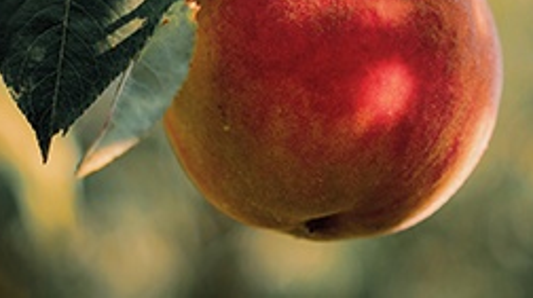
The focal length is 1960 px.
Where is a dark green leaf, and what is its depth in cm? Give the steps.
Pixel: (146, 89)
Endpoints: (83, 176), (191, 7)
Span in the image = √((191 − 83)² + (176 − 7)²) = 201 px
True span ≈ 3.8 cm
Distance = focal length × true span ÷ span in the image = 1960 × 3.8 ÷ 201 = 37.1 cm
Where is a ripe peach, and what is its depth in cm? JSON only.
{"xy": [335, 70], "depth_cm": 39.6}
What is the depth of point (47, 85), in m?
0.331
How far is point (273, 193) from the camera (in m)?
0.404
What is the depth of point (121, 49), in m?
0.333
